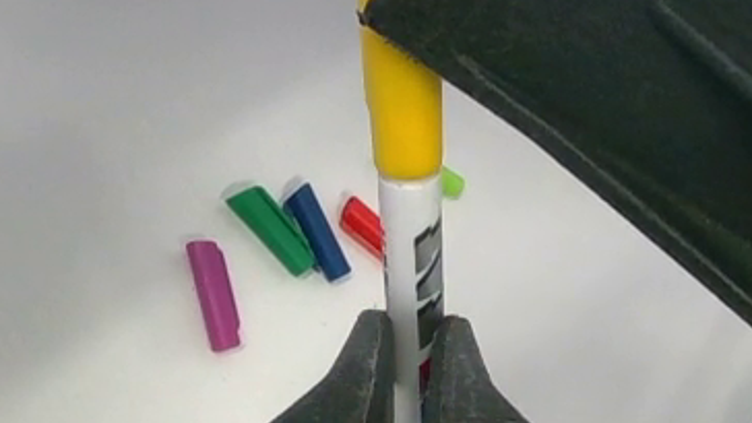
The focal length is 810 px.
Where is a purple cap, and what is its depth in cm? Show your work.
Location: (207, 265)
Edge pixels: (201, 240), (228, 348)
Apparent size = √((228 − 201)² + (348 − 240)²) = 111 px
Real size ≈ 4.2 cm
Depth = focal length × real size ÷ apparent size = 810 × 4.2 ÷ 111 = 30.6 cm
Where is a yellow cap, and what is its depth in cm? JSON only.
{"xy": [401, 83], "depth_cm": 10.9}
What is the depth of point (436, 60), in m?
0.10
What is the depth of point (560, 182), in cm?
44.5
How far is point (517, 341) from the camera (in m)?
0.40
